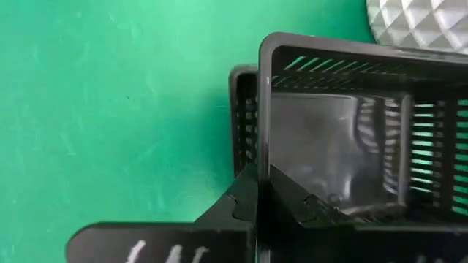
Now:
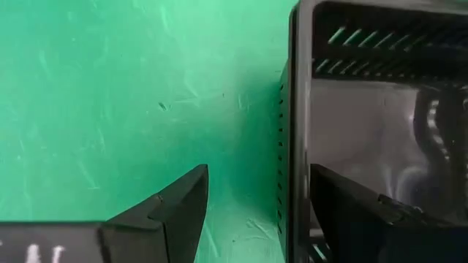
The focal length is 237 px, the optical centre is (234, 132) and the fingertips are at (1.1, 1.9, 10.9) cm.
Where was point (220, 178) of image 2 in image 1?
[181, 151]
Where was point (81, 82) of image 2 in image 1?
[65, 76]
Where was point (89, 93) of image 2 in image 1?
[71, 85]
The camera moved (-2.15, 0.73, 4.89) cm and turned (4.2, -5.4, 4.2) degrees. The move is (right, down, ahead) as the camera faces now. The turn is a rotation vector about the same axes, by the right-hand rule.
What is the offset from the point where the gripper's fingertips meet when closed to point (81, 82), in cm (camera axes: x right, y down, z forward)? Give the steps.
Match in image 1: (65, 76)
Lens distortion: small
Without the rotation = (65, 76) rotated by (-4.2, 5.4, -4.2) degrees = (96, 108)
Parallax in y = 108 - 82 = 26 px
Pixels from centre = 108 - 132 = -24 px
Depth = (focal length * move down - pixels from centre * move ahead) / parallax = (237 * 0.73 - (-24) * 4.89) / 26 = (173.01 - (-117.36)) / 26 = 290.37 / 26 = 11.2 cm
Right of the camera = (x - centre x) * depth / focal length = (81 - 234) * 11.2 / 237 = -7.2 cm
Down from the camera = (y - centre y) * depth / focal length = (82 - 132) * 11.2 / 237 = -2.4 cm
Offset = (right, down, depth) - fingertips = (-7.2, -2.4, 11.2) - (1.1, 1.9, 10.9) = (-8.3, -4.3, 0.3) cm
Between the fingers? no
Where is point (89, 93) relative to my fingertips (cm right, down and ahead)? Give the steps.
Match in image 1: (71, 85)
Lens distortion: small
Without the rotation = (71, 85) rotated by (-4.2, 5.4, -4.2) degrees = (101, 115)
Parallax in y = 115 - 93 = 22 px
Pixels from centre = 115 - 132 = -17 px
Depth = (focal length * move down - pixels from centre * move ahead) / parallax = (237 * 0.73 - (-17) * 4.89) / 22 = (173.01 - (-83.13)) / 22 = 256.14 / 22 = 11.6 cm
Right of the camera = (x - centre x) * depth / focal length = (89 - 234) * 11.6 / 237 = -7.1 cm
Down from the camera = (y - centre y) * depth / focal length = (93 - 132) * 11.6 / 237 = -1.9 cm
Offset = (right, down, depth) - fingertips = (-7.1, -1.9, 11.6) - (1.1, 1.9, 10.9) = (-8.2, -3.8, 0.7) cm
Between the fingers? no
